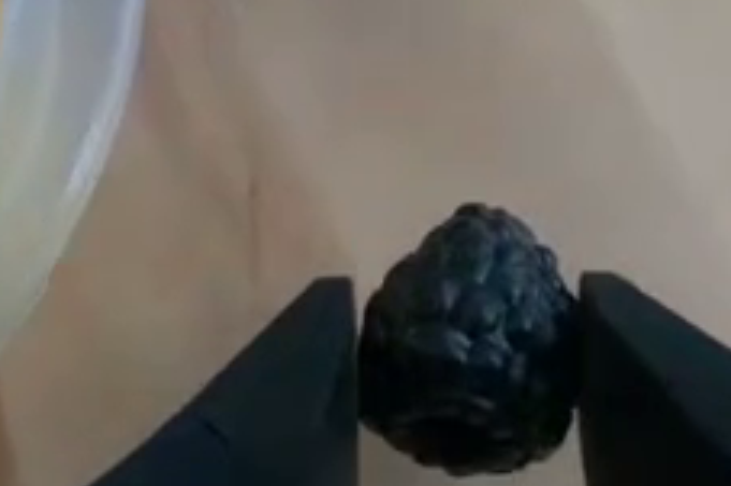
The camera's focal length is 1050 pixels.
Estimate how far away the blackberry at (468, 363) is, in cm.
10.2
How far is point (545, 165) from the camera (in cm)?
14.0
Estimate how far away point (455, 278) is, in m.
0.10
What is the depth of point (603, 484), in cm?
9.1
